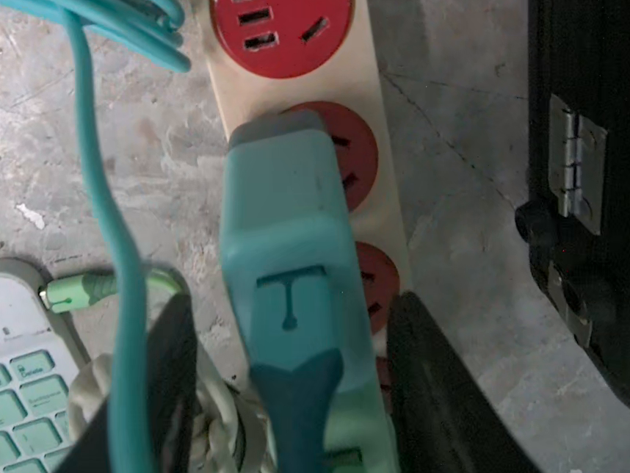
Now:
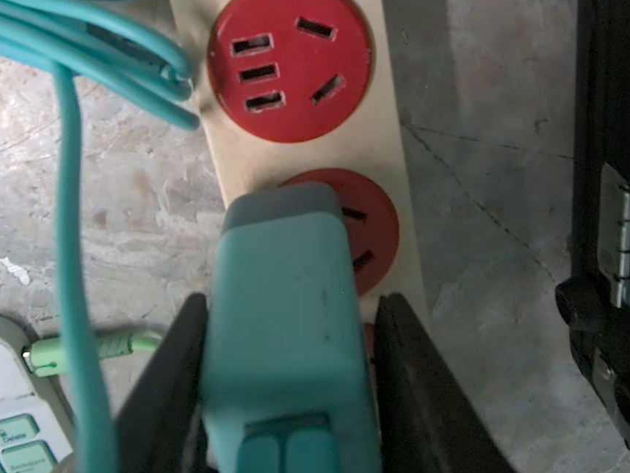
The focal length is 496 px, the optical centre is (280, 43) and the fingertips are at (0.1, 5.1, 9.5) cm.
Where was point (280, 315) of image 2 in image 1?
[278, 201]
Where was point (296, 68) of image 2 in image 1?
[287, 11]
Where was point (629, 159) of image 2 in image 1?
[570, 86]
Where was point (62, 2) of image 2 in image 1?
out of view
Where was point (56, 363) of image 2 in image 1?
[70, 298]
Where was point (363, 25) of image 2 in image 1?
out of view
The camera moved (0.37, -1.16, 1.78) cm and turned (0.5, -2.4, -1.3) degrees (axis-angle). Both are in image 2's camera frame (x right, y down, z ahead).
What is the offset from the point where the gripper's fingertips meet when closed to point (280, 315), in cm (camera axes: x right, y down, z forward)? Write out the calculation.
Match in image 1: (278, 201)
Lens distortion: small
Without the rotation = (278, 201) rotated by (-0.5, 2.4, 1.3) degrees = (295, 206)
Disparity in y = 206 - 315 = -109 px
Pixels from centre = 206 - 43 = 163 px
Depth = (focal length * move down - pixels from centre * move ahead) / disparity = (496 * (-1.16) - 163 * 1.78) / (-109) = (-575.36 - 290.14) / (-109) = -865.5 / (-109) = 7.9 cm
Right of the camera: about 0.0 cm
Down from the camera: about 4.1 cm
From the fingertips = (right, down, depth) - fingertips = (0.0, 4.1, 7.9) - (0.1, 5.1, 9.5) = (-0.1, -1.0, -1.6) cm
Between the fingers? maybe
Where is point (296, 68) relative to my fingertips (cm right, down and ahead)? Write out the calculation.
Match in image 1: (287, 11)
Lens distortion: small, but non-square pixels can throw off triangulation
Estimated depth: about 11.1 cm
Right of the camera = (x - centre x) * depth / focal length = (296 - 280) * 11.1 / 496 = 0.4 cm
Down from the camera = (y - centre y) * depth / focal length = (68 - 43) * 11.1 / 496 = 0.6 cm
From the fingertips = (right, down, depth) - fingertips = (0.4, 0.6, 11.1) - (0.1, 5.1, 9.5) = (0.3, -4.5, 1.6) cm
Between the fingers? no
